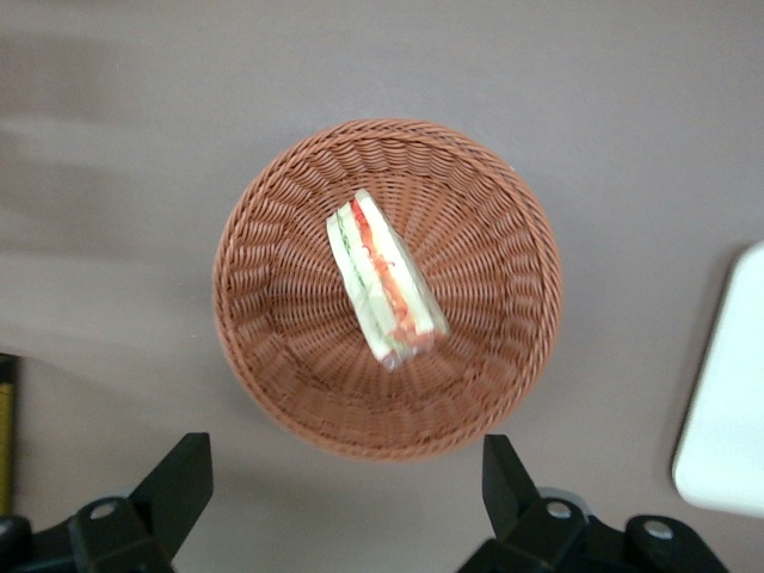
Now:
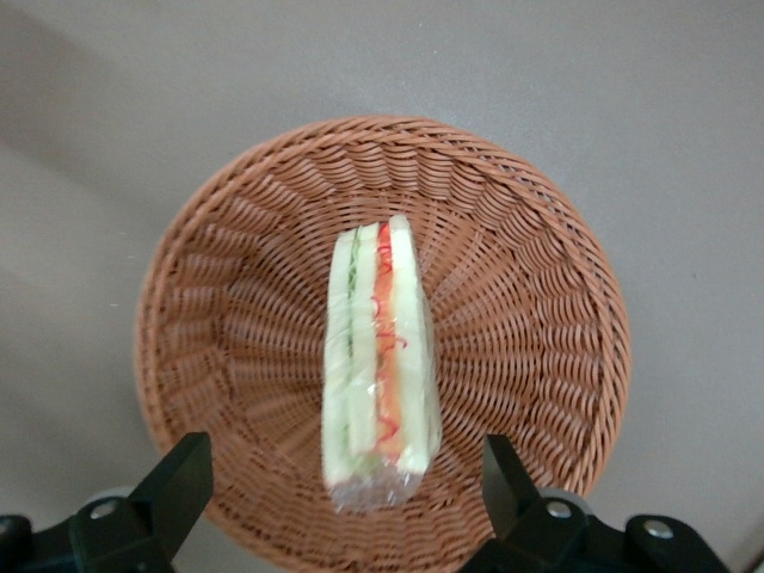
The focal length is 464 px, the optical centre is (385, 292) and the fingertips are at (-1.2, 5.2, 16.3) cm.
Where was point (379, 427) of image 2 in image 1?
[396, 315]
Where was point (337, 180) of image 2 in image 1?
[310, 185]
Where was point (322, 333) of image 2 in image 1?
[342, 293]
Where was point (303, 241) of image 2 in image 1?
[305, 235]
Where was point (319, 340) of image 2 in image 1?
[342, 297]
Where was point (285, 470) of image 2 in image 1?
[356, 401]
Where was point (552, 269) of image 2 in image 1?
[474, 183]
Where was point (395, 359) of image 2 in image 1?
[391, 274]
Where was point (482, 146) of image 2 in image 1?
[393, 123]
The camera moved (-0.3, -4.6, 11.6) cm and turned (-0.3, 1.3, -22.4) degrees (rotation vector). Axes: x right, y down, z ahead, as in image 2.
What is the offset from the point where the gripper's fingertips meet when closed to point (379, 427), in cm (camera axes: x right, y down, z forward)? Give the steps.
Same point in image 1: (396, 315)
Lens distortion: small
Without the rotation = (396, 315) rotated by (0.3, -1.3, 22.4) degrees = (377, 313)
Parallax in y = 313 − 427 = -114 px
Pixels from centre = 313 − 292 = 21 px
Depth = (focal length × move down − pixels from centre × move ahead) ÷ parallax = (464 × (-4.6) − 21 × 11.6) ÷ (-114) = (-2134.4 − 243.6) ÷ (-114) = -2378 ÷ (-114) = 20.9 cm
Right of the camera = (x − centre x) × depth ÷ focal length = (379 − 385) × 20.9 ÷ 464 = -0.3 cm
Down from the camera = (y − centre y) × depth ÷ focal length = (427 − 292) × 20.9 ÷ 464 = 6.1 cm
Offset = (right, down, depth) − fingertips = (-0.3, 6.1, 20.9) − (-1.2, 5.2, 16.3) = (0.9, 0.9, 4.6) cm
Between the fingers? no
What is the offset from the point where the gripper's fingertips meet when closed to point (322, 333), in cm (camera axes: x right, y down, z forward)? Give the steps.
Same point in image 1: (342, 293)
Lens distortion: small
Without the rotation = (342, 293) rotated by (0.3, -1.3, 22.4) degrees = (335, 272)
Parallax in y = 272 − 333 = -61 px
Pixels from centre = 272 − 292 = -20 px
Depth = (focal length × move down − pixels from centre × move ahead) ÷ parallax = (464 × (-4.6) − (-20) × 11.6) ÷ (-61) = (-2134.4 − (-232)) ÷ (-61) = -1902.4 ÷ (-61) = 31.2 cm
Right of the camera = (x − centre x) × depth ÷ focal length = (322 − 385) × 31.2 ÷ 464 = -4.2 cm
Down from the camera = (y − centre y) × depth ÷ focal length = (333 − 292) × 31.2 ÷ 464 = 2.8 cm
Offset = (right, down, depth) − fingertips = (-4.2, 2.8, 31.2) − (-1.2, 5.2, 16.3) = (-3.0, -2.4, 14.9) cm
Between the fingers? no
